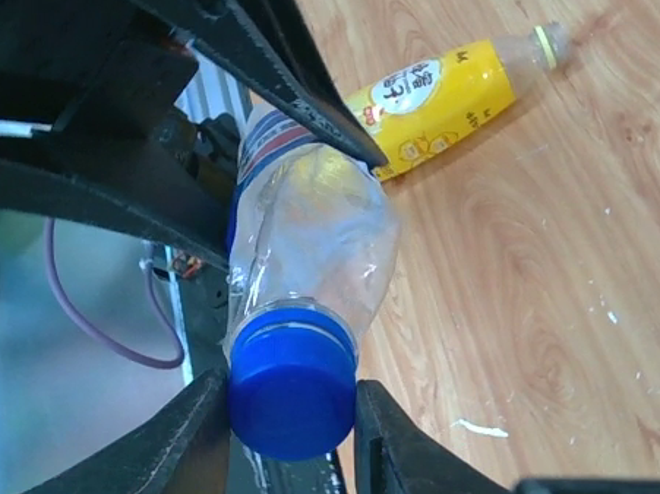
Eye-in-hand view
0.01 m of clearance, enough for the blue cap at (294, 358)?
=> Nope
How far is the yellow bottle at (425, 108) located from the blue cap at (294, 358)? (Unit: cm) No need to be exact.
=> 35 cm
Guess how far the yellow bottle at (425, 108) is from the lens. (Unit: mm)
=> 441 mm
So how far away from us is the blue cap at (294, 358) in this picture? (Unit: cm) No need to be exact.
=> 13 cm
